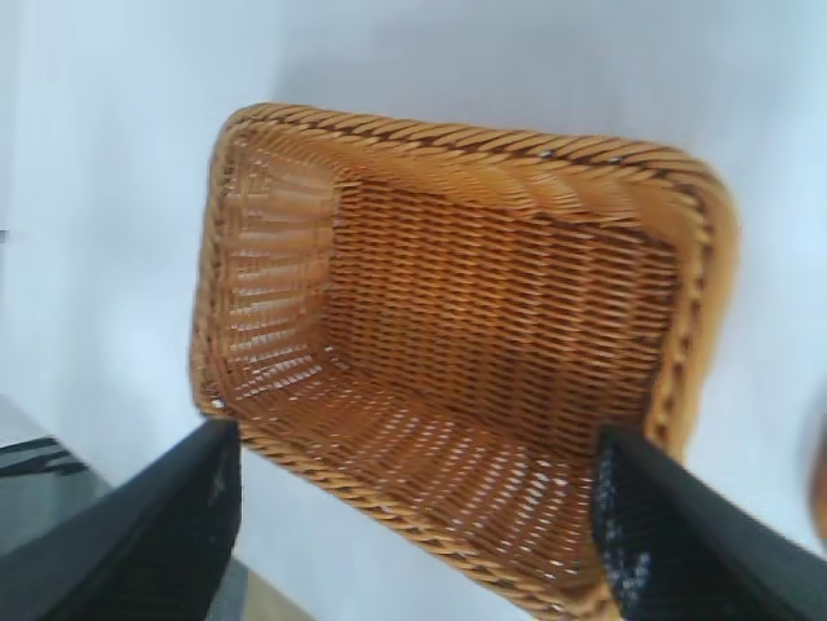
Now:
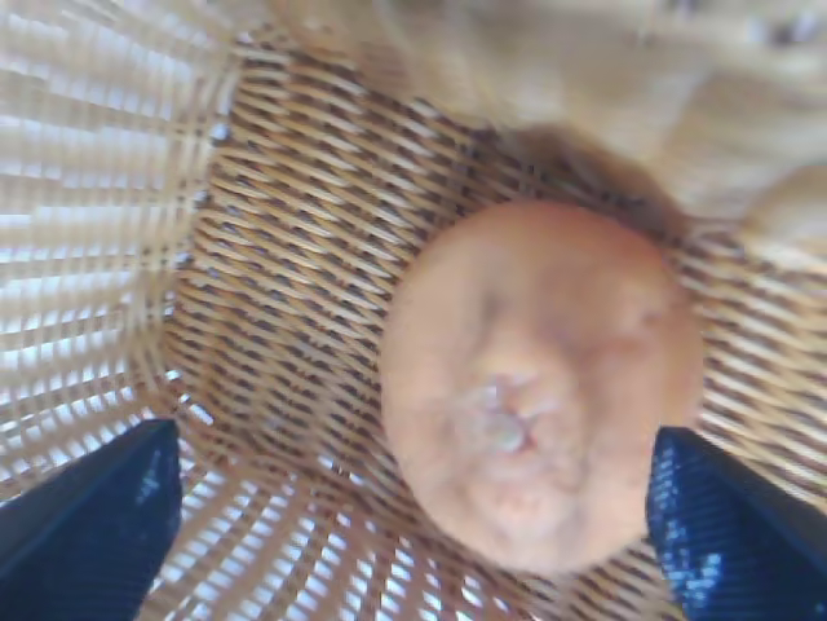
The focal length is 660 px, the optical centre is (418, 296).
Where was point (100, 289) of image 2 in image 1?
[290, 306]
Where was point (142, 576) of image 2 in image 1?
on the gripper
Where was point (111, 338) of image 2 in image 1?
[299, 331]
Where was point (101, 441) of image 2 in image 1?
[296, 379]
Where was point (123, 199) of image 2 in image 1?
[295, 262]
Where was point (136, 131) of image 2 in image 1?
[296, 229]
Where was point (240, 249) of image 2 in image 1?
[348, 275]
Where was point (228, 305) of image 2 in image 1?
[348, 307]
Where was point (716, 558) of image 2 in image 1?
on the gripper
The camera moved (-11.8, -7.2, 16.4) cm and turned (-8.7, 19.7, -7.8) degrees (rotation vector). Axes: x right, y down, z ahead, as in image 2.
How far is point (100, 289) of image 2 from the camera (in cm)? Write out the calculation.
Match in image 1: (290, 306)
Lens distortion: small
Corrected for the turn = (290, 306) rotated by (8.7, -19.7, 7.8) degrees = (31, 161)
Shift in y = 161 - 289 = -128 px
Pixels from centre = 161 - 296 = -135 px
Depth = (focal length · move down - pixels from centre · move ahead) / shift = (660 · (-7.2) - (-135) · 16.4) / (-128) = (-4752 - (-2214)) / (-128) = -2538 / (-128) = 19.8 cm
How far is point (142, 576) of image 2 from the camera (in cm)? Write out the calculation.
Match in image 1: it moves with the camera, so can't triangulate
Depth ≈ 10.7 cm
